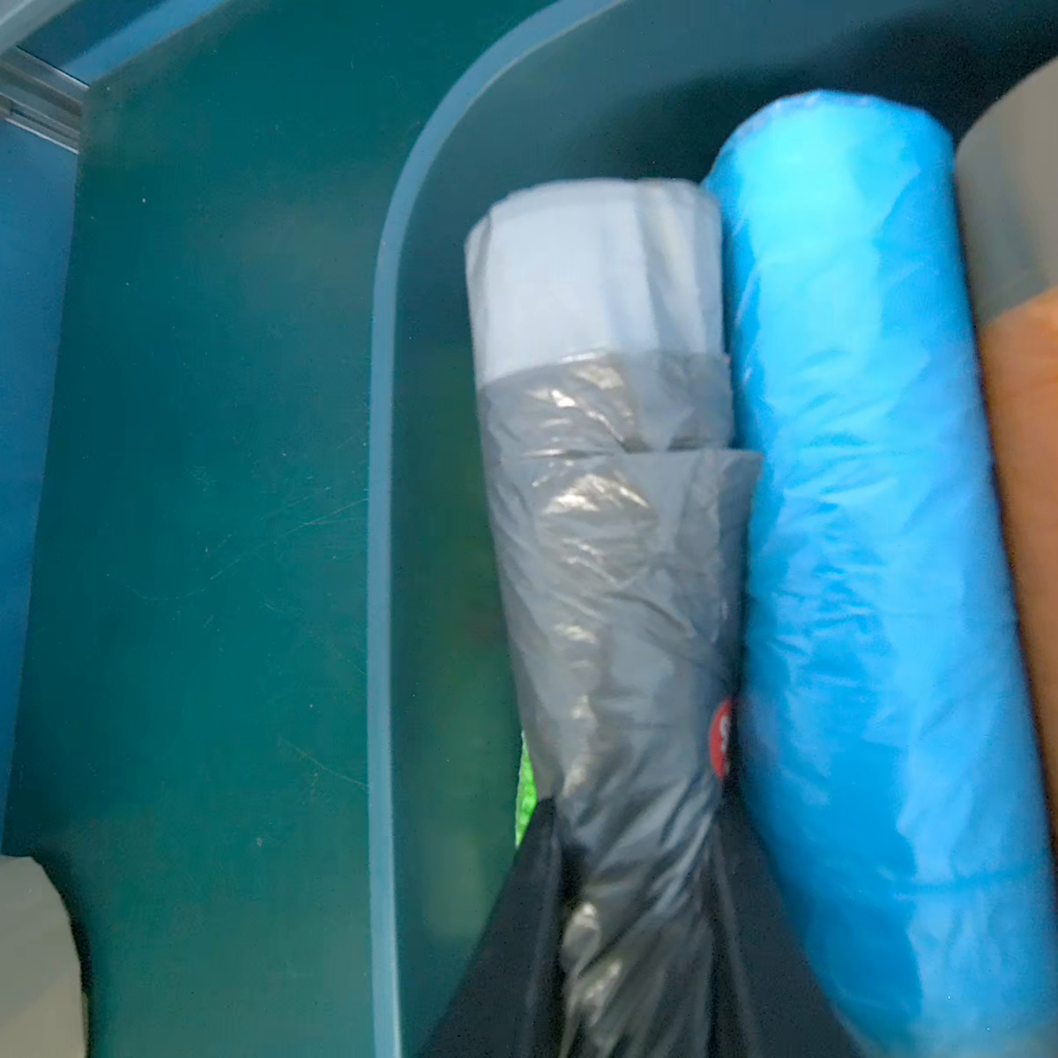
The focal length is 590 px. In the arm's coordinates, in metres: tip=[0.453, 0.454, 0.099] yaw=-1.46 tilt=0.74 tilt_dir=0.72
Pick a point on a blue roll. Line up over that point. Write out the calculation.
Blue roll: at (890, 762)
Where the gripper would land: (632, 851)
Error right in the image: about 0.038 m
Error up in the image: about 0.020 m
Image right, in the arm's axes = (cos(yaw), sin(yaw)) = (cos(-1.46), sin(-1.46)) = (0.111, -0.994)
Image up, in the arm's axes = (-sin(yaw), cos(yaw)) = (0.994, 0.111)
Move = error right * image right + error up * image up = 0.038 * (0.111, -0.994) + 0.020 * (0.994, 0.111) = (0.024, -0.036) m
Goal = tip + move = (0.453, 0.454) + (0.024, -0.036) = (0.477, 0.418) m
Length of the move = sqrt(0.024^2 + (-0.036)^2) = 0.043 m
Lined up already (within 0.02 m)? 0.043 >= 0.02, so no
